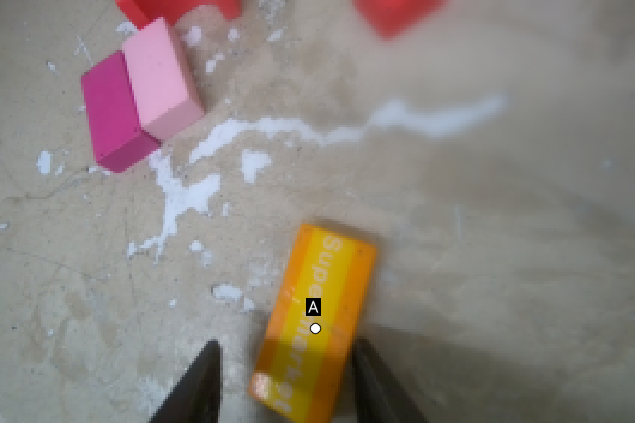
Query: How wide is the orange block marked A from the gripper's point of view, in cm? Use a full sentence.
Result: Side to side, the width of the orange block marked A is about 2.8 cm.
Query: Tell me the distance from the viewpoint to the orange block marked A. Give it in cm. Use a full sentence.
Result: Relative to the camera, the orange block marked A sits at a depth of 9.1 cm.
